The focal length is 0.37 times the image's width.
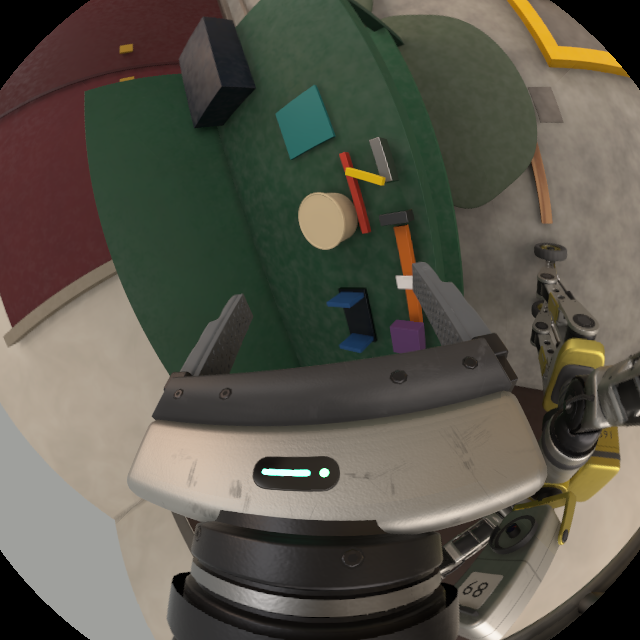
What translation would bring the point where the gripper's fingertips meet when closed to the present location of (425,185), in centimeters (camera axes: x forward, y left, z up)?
(38.1, -28.3, 34.8)

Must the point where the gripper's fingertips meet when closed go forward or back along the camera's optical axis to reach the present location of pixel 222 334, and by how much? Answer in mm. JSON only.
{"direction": "back", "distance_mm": 29}

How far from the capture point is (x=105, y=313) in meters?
1.16

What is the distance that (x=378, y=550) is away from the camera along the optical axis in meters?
0.02

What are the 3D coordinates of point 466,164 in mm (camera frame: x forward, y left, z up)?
(914, -789, 837)

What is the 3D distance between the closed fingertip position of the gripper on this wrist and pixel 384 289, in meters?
0.65

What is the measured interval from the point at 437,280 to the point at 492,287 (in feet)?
5.13

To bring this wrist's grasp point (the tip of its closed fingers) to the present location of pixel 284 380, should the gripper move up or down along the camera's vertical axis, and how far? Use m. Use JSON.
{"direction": "down", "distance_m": 0.036}

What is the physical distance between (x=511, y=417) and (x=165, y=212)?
1151 mm

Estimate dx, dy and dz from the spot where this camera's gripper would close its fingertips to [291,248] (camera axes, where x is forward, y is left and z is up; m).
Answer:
(0.821, 0.125, 0.284)

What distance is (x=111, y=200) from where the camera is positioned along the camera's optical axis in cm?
61.5

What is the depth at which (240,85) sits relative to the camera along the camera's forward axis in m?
0.56

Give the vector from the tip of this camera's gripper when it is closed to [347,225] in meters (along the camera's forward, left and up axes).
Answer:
(0.507, -0.076, 0.259)

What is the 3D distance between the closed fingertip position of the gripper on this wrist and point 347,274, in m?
0.71

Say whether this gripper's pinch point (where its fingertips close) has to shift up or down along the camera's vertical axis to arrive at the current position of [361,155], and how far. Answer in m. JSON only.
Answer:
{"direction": "up", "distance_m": 0.455}

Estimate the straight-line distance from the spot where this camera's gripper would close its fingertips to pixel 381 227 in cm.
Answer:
59.2

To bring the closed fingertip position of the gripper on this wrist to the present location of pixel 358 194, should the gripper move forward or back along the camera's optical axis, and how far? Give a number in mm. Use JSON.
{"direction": "forward", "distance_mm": 475}

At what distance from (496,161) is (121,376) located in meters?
2.70

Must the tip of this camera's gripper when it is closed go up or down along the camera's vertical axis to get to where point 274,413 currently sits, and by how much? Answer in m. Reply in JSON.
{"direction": "down", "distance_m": 0.043}

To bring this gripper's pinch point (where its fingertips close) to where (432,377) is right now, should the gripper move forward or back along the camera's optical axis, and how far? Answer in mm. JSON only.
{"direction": "back", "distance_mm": 97}
